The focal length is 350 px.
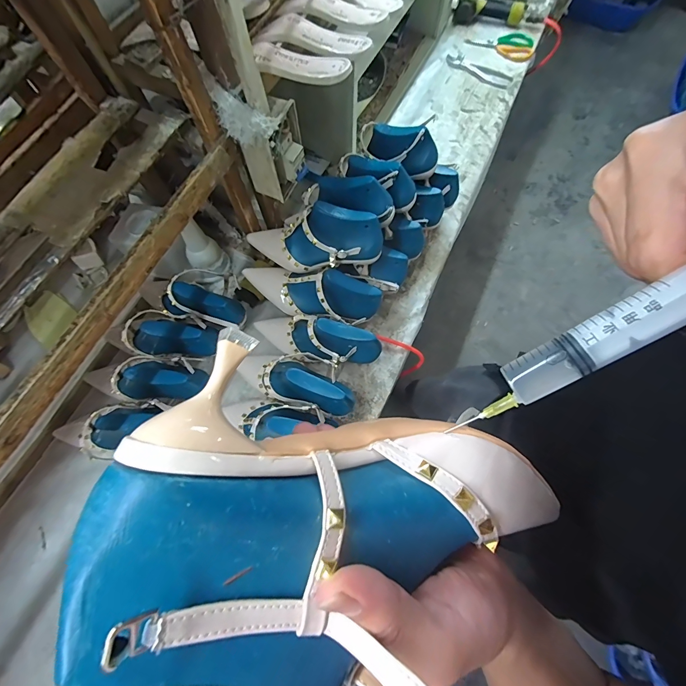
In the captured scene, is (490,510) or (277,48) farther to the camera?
(277,48)

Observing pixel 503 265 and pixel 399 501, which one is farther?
pixel 503 265

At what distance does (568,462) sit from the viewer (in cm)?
32.4

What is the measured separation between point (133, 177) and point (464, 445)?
0.53 m

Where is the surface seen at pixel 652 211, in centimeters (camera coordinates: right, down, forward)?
(13.4, -5.7, 15.1)

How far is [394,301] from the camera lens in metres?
0.75

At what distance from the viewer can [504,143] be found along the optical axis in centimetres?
164.1

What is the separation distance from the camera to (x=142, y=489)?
0.12 m

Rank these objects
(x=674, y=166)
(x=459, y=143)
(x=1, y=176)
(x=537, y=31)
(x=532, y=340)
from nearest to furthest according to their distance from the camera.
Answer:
(x=674, y=166) → (x=1, y=176) → (x=459, y=143) → (x=537, y=31) → (x=532, y=340)

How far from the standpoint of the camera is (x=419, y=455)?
6.87 inches

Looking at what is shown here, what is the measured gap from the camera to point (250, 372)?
665 mm

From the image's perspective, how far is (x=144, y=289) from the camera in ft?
2.39

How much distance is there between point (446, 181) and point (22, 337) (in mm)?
918

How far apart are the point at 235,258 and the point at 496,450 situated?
0.70m

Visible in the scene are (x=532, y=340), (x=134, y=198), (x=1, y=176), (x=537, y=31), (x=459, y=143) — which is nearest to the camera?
(x=1, y=176)

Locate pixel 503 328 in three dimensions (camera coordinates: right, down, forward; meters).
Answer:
(0.637, -0.058, 1.388)

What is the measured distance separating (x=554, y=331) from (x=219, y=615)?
5.024 feet

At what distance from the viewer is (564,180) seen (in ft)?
5.29

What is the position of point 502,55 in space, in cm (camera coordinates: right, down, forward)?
(44.0, -79.5, 96.3)

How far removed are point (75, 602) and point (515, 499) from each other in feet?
0.62

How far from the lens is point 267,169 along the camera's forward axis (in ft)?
1.80

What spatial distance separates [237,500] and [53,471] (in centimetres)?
72.5

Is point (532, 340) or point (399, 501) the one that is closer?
point (399, 501)
